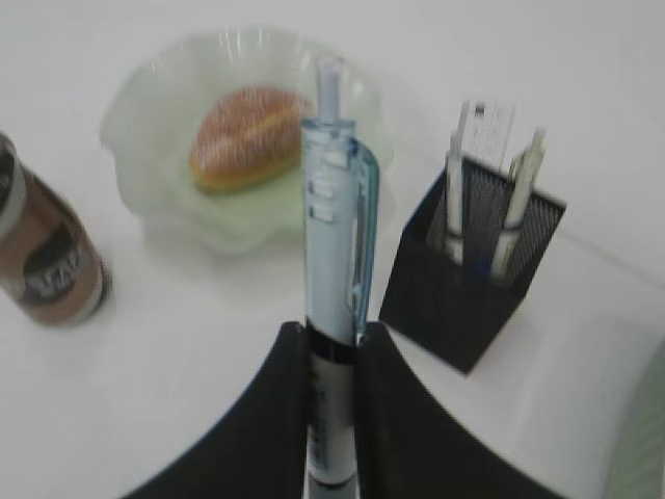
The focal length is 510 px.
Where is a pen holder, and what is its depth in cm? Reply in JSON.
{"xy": [447, 306], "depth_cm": 30.4}
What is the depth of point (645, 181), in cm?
45.5
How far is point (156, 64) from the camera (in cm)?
42.4
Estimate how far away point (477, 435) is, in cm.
32.8
